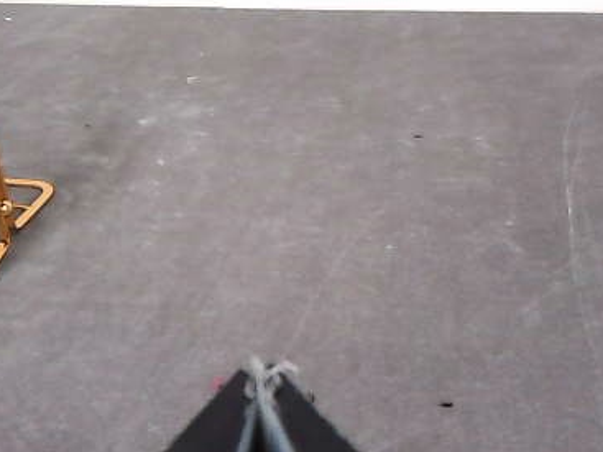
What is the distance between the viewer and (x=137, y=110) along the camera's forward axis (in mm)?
524

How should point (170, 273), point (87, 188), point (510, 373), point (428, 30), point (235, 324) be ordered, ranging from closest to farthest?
point (510, 373) < point (235, 324) < point (170, 273) < point (87, 188) < point (428, 30)

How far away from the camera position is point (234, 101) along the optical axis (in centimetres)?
54.1

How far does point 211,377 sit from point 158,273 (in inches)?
3.07

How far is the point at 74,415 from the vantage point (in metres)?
0.283

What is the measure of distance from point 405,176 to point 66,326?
0.219 m

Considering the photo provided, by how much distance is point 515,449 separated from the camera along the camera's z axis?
27.4 centimetres

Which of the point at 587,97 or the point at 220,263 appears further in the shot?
the point at 587,97

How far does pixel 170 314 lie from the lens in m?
0.335

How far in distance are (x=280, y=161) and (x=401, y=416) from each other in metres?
0.216

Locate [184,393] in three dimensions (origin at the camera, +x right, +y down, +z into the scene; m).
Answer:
(-0.047, 0.067, 0.293)

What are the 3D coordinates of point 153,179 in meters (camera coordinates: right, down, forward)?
(-0.089, -0.028, 0.440)

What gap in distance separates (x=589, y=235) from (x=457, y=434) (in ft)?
0.540

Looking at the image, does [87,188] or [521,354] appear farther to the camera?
[87,188]

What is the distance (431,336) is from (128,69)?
37.4cm

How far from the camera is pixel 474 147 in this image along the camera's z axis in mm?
481

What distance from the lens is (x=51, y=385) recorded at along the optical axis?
29.5cm

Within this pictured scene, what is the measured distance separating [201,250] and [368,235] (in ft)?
0.291

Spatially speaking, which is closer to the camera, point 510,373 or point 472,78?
point 510,373

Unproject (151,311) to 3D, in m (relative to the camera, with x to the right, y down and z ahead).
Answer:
(-0.069, 0.039, 0.336)

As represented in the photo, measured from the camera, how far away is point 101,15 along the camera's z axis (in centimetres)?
71.2

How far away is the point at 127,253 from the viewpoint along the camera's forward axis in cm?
37.4

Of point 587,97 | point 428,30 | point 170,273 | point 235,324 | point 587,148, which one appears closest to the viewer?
point 235,324
